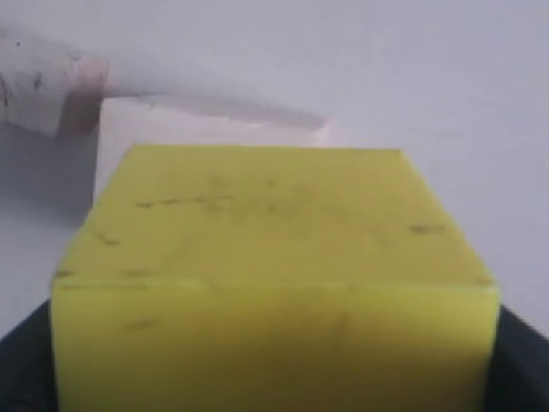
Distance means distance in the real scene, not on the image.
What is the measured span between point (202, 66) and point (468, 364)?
24.2 cm

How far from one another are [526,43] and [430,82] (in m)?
0.04

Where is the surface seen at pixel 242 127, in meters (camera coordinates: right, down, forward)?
(-0.012, -0.028, 0.226)

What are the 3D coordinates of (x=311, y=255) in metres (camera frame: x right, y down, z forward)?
(0.005, 0.007, 0.088)

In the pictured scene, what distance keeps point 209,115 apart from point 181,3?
101 millimetres

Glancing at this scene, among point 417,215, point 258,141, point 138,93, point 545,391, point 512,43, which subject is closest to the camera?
point 545,391

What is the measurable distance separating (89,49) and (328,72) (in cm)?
12.0

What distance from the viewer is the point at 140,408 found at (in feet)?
0.29

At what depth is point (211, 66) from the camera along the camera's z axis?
304 millimetres

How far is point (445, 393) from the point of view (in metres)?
0.09

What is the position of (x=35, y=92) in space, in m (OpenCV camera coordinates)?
(-0.107, -0.051, 0.279)

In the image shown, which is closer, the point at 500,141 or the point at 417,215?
the point at 417,215

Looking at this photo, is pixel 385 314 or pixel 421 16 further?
pixel 421 16

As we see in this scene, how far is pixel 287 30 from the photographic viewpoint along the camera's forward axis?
0.29 meters

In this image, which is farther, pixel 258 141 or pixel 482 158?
pixel 482 158

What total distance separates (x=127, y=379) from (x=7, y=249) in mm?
279

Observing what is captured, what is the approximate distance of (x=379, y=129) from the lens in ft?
0.97

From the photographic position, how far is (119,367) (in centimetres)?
8.5

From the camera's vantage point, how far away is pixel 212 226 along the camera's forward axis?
95mm

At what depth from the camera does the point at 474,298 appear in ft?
0.27

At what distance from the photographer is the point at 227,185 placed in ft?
0.36

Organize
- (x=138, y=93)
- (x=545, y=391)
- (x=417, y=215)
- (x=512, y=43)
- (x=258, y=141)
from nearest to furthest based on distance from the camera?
(x=545, y=391) < (x=417, y=215) < (x=258, y=141) < (x=512, y=43) < (x=138, y=93)
